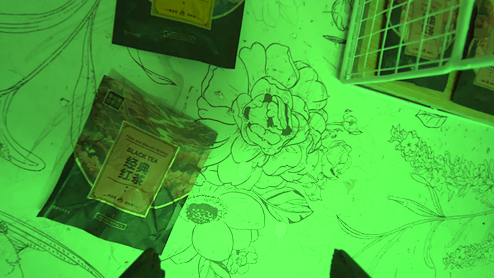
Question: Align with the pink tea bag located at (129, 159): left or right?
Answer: left

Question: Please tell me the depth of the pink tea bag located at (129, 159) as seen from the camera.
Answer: 14.7 centimeters

